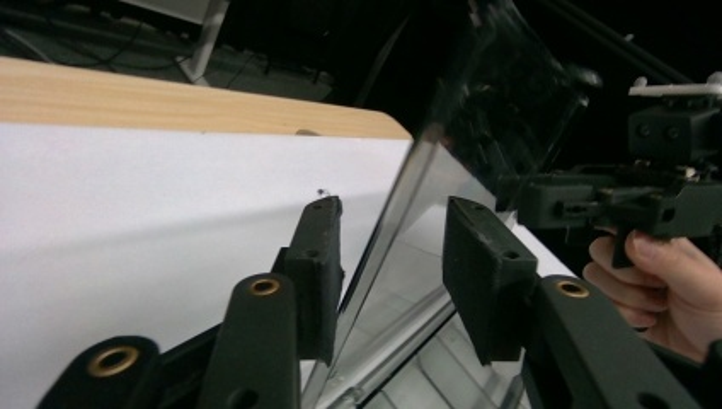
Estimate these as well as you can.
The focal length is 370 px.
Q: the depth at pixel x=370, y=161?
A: 398 millimetres or so.
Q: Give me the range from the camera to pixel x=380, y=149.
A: About 435 millimetres from the camera.
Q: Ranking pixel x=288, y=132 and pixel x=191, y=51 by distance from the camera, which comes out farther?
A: pixel x=191, y=51
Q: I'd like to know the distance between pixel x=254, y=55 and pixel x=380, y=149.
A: Looks like 2142 millimetres.
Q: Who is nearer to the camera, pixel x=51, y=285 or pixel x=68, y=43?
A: Pixel x=51, y=285 sits closer.
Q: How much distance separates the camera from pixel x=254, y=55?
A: Looks like 2277 millimetres.
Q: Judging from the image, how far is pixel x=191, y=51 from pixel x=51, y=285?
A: I'd say 2008 millimetres.
